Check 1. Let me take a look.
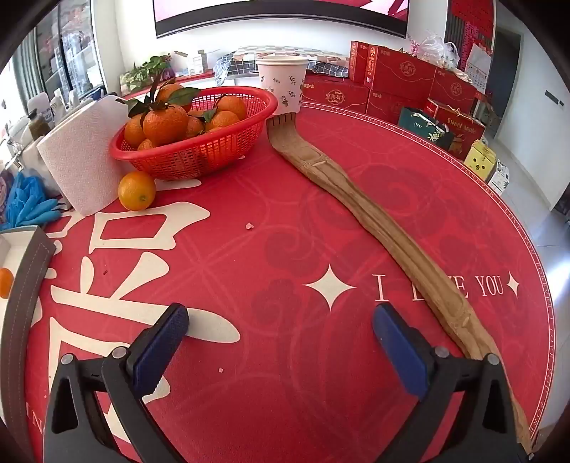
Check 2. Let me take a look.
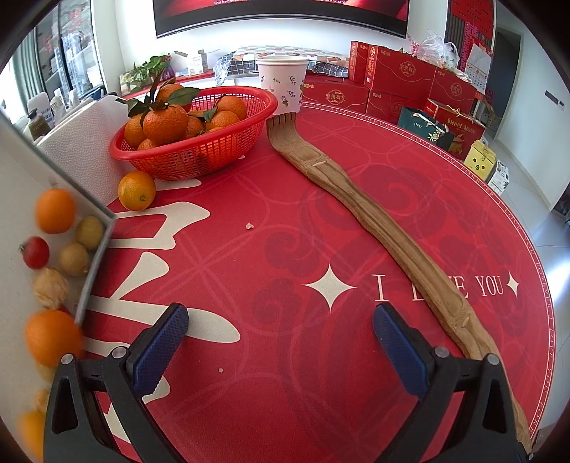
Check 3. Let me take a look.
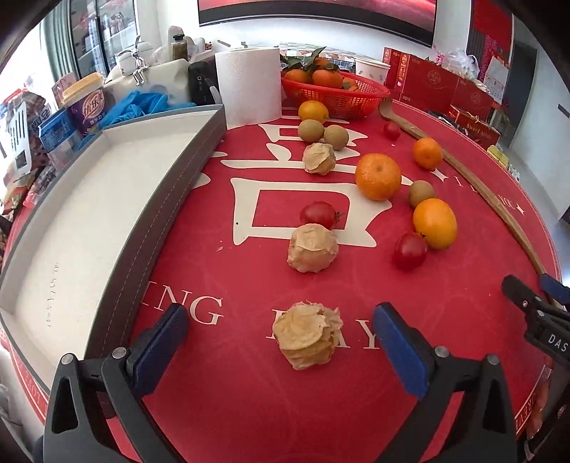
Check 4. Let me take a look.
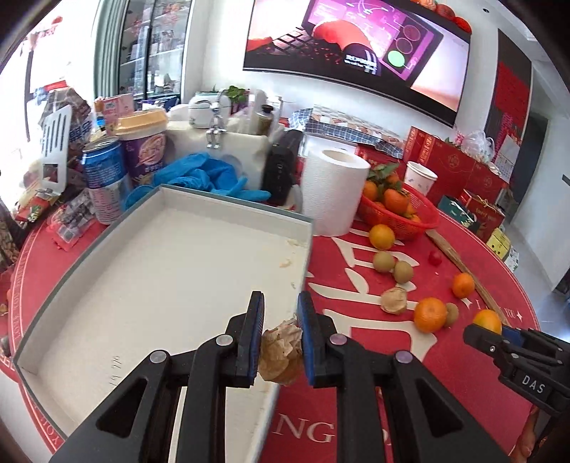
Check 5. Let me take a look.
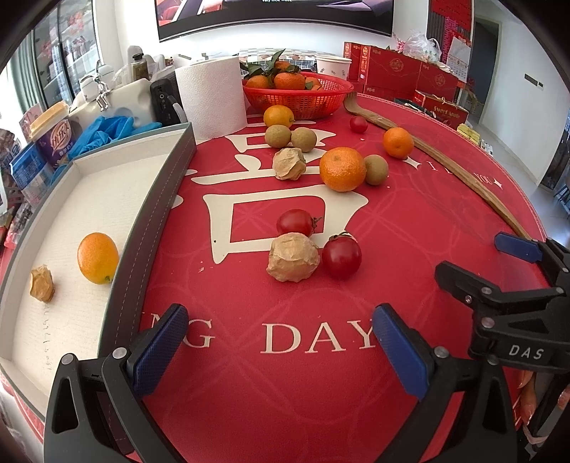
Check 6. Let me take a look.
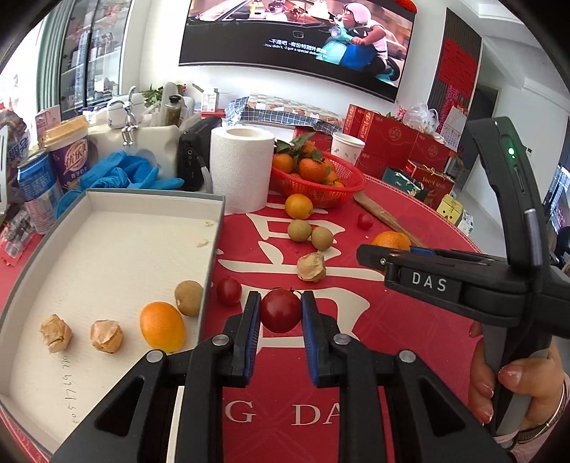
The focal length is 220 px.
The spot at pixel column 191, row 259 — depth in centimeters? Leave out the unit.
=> 20.5
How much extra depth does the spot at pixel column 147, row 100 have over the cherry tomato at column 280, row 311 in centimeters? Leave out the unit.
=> 119.2
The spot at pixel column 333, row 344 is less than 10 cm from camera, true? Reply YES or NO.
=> YES
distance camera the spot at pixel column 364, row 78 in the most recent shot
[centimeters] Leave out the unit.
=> 133.8
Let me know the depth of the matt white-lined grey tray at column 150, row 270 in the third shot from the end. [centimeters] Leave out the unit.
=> 19.4
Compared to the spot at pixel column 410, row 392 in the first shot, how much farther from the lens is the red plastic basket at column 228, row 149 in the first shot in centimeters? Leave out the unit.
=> 10.1
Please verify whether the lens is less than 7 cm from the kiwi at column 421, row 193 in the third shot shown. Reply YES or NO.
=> NO
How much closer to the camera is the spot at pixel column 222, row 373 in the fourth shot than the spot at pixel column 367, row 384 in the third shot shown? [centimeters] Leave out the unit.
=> 2.4
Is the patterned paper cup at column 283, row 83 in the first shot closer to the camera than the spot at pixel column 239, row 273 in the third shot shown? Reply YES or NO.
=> NO
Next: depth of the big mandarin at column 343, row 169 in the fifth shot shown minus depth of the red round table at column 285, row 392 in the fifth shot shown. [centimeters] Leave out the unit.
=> 5.9
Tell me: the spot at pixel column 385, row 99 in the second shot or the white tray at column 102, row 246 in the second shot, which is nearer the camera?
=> white tray at column 102, row 246 in the second shot
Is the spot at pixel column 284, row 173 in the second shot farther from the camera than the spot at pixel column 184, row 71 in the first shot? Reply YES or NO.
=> NO
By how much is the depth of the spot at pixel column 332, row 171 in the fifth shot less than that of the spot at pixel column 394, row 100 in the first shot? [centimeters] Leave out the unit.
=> 77.7
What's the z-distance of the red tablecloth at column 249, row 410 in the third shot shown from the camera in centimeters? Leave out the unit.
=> 8.3
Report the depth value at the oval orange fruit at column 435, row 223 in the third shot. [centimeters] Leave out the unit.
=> 12.0
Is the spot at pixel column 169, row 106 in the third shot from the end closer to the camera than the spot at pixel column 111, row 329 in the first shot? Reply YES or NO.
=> NO
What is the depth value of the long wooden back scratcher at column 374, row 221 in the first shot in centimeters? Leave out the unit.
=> 14.0
